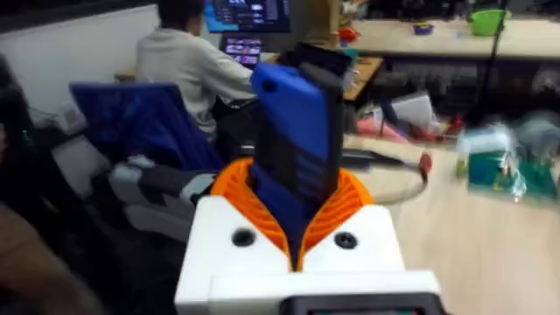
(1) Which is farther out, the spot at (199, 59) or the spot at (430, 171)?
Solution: The spot at (199, 59).
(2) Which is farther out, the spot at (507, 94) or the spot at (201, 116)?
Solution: The spot at (507, 94).
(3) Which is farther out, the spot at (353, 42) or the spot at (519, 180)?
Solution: The spot at (353, 42).
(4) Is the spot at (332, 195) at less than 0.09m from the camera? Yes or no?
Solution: No.
